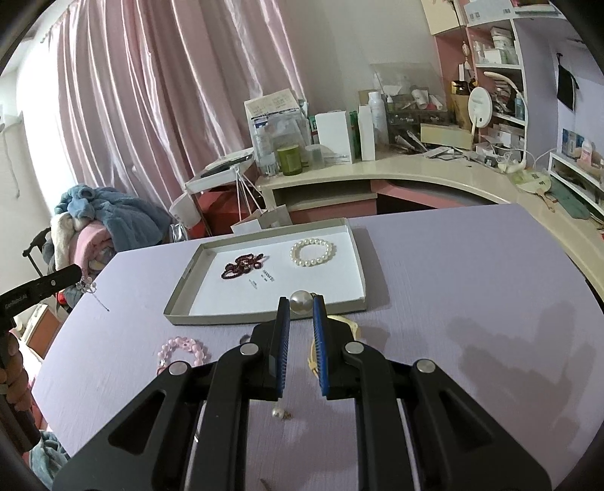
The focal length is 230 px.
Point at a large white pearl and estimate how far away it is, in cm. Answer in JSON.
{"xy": [301, 301], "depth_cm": 13.2}
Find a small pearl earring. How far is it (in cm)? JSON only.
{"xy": [279, 413], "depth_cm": 18.7}
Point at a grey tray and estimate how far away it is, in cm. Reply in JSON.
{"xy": [227, 318], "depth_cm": 28.9}
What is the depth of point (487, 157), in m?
0.593
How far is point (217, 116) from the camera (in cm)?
89.7
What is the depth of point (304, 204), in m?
0.797
